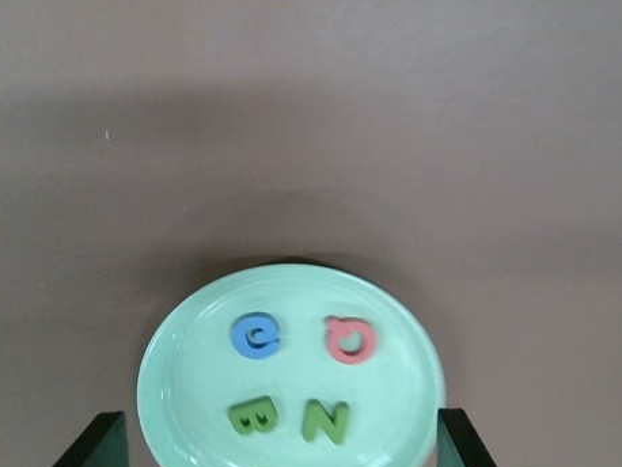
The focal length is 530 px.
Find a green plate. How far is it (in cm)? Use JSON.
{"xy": [294, 422], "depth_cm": 36.5}
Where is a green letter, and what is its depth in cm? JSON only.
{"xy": [333, 422], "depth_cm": 36.2}
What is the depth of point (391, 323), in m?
0.340
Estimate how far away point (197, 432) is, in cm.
36.2
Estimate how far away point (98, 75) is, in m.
0.307
